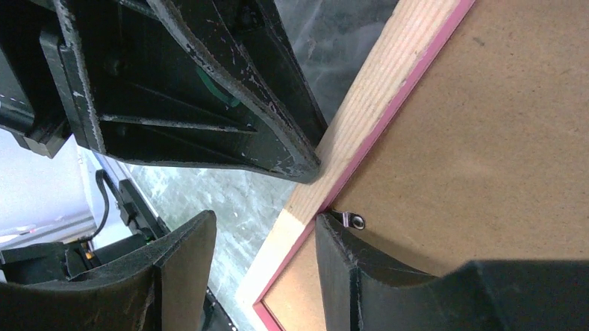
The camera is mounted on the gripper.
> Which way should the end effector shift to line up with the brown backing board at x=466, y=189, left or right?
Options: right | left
right
